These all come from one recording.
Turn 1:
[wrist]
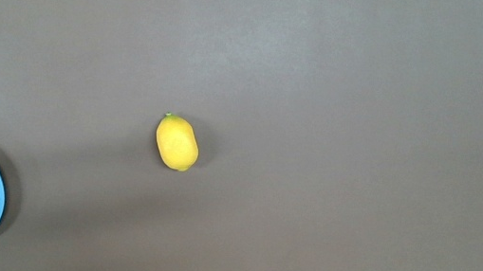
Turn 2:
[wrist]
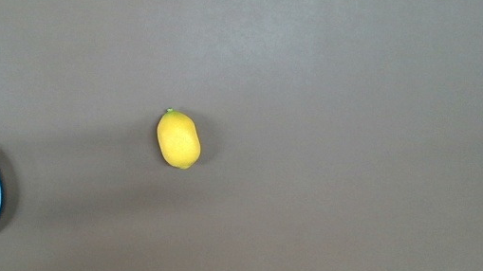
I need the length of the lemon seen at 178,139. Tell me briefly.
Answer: Roughly 3.8 in.
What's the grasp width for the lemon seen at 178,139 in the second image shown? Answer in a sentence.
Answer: It measures about 2.3 in.
